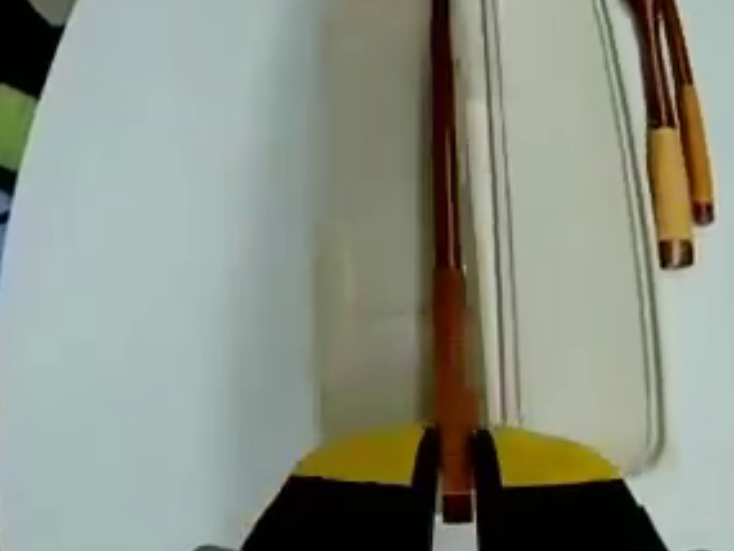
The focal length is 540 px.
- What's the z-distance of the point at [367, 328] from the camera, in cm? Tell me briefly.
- Roughly 18.1 cm.
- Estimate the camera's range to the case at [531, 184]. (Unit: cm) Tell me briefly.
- 18.7 cm from the camera.
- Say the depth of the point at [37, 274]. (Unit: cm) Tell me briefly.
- Around 20.1 cm.
